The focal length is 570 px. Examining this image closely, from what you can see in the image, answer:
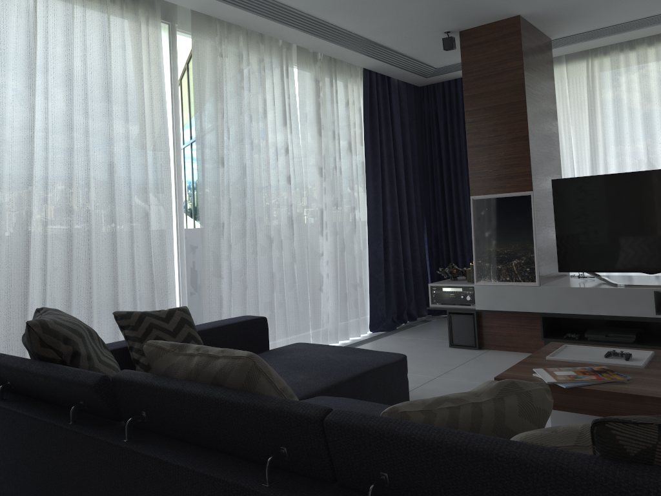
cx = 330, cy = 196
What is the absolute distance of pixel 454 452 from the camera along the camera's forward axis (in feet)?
3.41

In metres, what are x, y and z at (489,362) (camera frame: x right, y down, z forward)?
(1.13, 1.17, 4.05)

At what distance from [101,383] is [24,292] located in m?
1.53

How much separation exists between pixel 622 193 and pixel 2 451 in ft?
12.8

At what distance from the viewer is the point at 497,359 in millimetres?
4130

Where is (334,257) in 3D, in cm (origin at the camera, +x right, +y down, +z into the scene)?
(4, 53, 501)

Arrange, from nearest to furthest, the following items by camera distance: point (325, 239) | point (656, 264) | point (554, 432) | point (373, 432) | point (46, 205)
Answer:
point (554, 432) < point (373, 432) < point (46, 205) < point (656, 264) < point (325, 239)

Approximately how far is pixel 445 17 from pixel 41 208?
121 inches

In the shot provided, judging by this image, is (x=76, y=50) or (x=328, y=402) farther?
(x=76, y=50)

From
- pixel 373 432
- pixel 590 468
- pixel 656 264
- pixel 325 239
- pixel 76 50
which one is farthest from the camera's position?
pixel 325 239

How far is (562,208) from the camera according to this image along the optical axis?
4.27 metres

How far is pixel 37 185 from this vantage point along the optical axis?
311 centimetres

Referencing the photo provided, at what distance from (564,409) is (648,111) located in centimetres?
379

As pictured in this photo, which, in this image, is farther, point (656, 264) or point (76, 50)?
point (656, 264)

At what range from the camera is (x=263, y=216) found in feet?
14.3

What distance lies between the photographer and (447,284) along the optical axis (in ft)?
15.3

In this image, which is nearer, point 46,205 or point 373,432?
point 373,432

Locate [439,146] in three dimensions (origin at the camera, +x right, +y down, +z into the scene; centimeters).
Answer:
(121, -56, 631)

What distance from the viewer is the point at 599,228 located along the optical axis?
4.11 meters

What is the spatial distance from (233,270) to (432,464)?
3.19 metres

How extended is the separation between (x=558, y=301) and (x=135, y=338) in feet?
9.56

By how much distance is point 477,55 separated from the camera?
453 cm

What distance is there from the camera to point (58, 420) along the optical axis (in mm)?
1830
